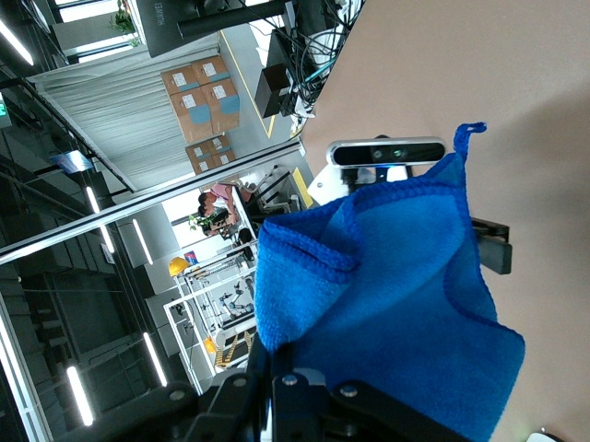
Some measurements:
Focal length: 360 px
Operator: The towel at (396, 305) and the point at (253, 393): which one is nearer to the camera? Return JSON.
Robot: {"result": "point at (253, 393)"}
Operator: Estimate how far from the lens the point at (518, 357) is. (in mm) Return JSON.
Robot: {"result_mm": 165}
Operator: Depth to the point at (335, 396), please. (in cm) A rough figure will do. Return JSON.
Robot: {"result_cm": 11}
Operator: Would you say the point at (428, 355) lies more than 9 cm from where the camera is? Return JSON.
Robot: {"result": true}
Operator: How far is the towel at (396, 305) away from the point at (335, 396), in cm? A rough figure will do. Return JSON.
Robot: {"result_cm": 6}
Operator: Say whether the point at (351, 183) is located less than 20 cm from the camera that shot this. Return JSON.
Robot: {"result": false}
